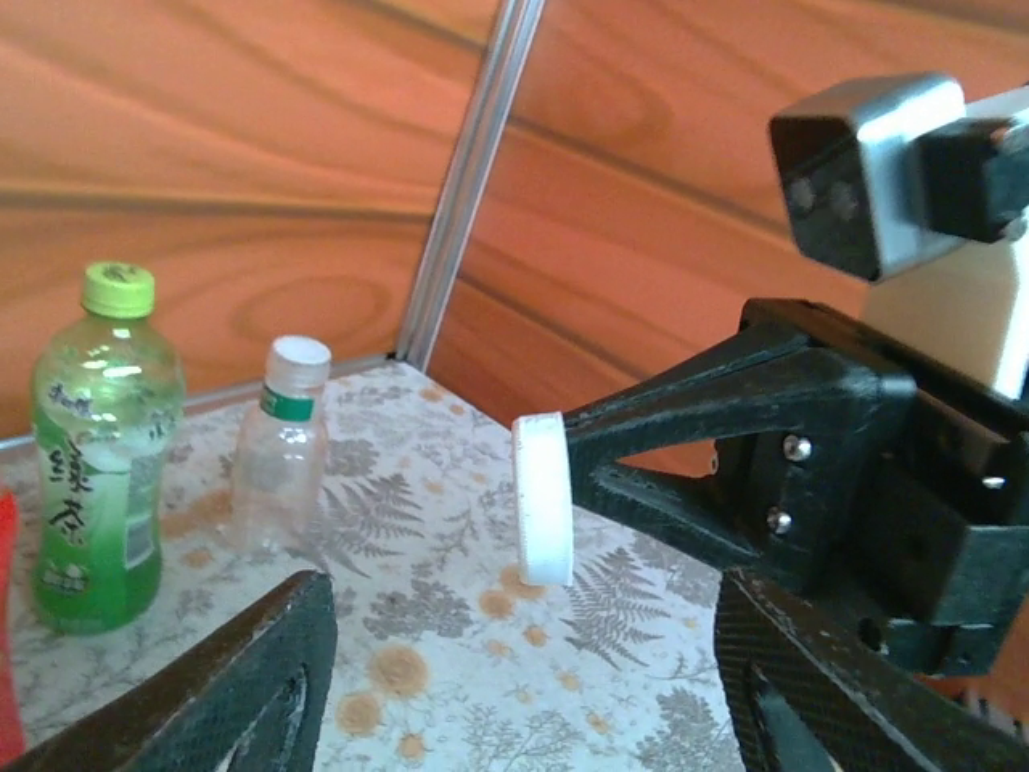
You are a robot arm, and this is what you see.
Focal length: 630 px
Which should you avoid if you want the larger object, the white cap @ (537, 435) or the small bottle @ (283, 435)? the white cap
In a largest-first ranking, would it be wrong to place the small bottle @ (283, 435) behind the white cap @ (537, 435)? yes
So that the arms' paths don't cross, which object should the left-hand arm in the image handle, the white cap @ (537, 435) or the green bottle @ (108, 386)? the green bottle
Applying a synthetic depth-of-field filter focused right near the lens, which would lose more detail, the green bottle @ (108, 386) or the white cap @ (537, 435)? the green bottle
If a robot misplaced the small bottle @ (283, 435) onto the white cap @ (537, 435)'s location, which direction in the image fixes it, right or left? left
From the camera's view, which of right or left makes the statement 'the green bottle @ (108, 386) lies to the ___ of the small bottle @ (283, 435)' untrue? right
